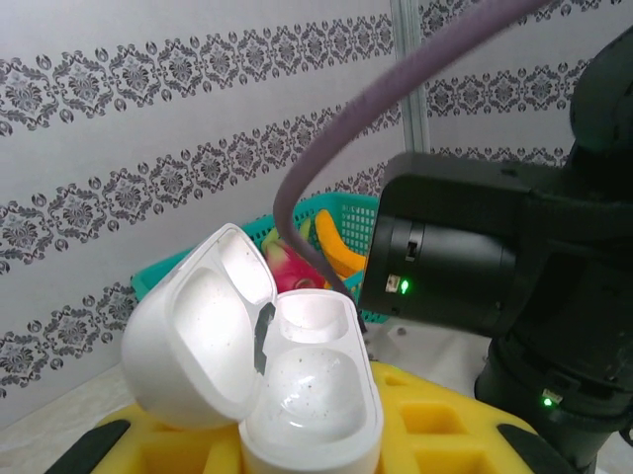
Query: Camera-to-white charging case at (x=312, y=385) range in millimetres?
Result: 66 millimeters
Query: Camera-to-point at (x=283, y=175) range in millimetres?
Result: 637 millimeters
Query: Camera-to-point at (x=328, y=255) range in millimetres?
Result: 537 millimeters
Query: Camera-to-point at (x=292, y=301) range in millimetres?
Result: 99 millimeters
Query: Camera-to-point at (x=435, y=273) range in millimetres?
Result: 143 millimeters
